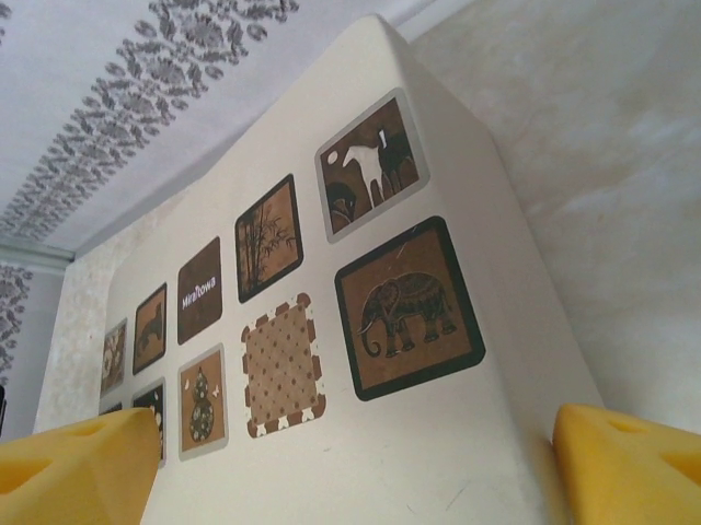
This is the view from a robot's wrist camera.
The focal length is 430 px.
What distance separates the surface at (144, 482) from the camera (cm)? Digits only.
8.8
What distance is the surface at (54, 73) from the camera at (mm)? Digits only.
358
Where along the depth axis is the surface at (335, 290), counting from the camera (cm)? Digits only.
12.8
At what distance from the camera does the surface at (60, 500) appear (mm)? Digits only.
64
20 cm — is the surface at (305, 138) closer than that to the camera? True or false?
true
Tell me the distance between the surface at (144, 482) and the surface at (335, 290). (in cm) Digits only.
6.7
